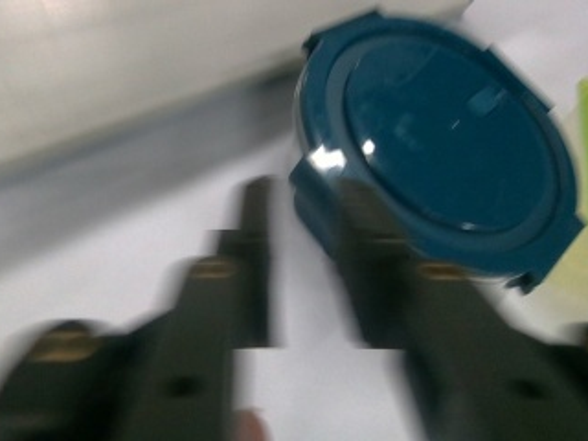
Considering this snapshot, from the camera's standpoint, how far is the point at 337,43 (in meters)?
0.193

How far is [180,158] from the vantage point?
21.9cm

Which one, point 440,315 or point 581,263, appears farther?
point 581,263

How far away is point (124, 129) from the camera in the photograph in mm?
215

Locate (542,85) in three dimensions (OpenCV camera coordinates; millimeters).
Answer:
(220, -119, 360)

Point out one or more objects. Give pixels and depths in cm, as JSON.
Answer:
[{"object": "blue lid", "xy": [449, 138], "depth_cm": 18.6}]

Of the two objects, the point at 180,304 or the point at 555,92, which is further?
the point at 555,92

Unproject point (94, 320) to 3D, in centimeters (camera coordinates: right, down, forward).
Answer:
(-8.8, 4.4, 17.2)

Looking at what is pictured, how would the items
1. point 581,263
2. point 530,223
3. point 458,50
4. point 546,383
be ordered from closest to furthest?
point 546,383, point 530,223, point 458,50, point 581,263

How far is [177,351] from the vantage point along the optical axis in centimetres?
5.8

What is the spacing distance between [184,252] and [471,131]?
151 millimetres

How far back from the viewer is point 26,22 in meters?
0.208

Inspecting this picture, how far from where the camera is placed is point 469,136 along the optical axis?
19.1 centimetres

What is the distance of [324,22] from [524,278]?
213 millimetres

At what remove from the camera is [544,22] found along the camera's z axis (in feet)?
1.336

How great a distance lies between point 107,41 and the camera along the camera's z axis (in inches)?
8.65

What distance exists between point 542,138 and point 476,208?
7.2cm

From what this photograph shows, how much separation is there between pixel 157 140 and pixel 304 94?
9.3 cm
